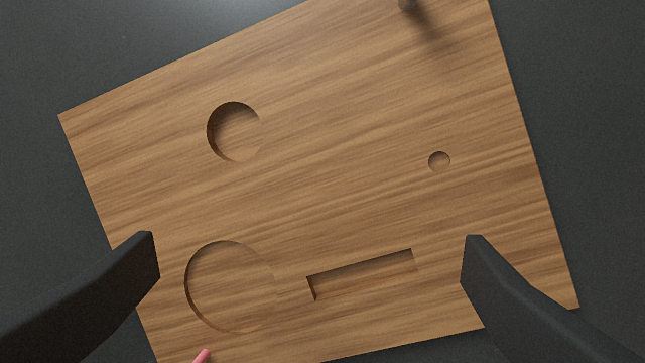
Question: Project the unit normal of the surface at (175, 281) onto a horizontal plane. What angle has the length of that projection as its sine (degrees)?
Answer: 0

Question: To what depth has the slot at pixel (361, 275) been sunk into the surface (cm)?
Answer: 0.5

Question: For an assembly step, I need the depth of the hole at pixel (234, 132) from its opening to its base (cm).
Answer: 0.7

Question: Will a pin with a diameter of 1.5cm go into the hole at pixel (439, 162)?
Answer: No.

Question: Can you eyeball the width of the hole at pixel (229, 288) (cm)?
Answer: 5.1

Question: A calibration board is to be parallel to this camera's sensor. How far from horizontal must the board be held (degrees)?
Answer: 13

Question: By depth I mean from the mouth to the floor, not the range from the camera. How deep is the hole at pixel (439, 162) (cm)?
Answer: 0.3

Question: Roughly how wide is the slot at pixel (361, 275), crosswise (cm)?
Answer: 1.4

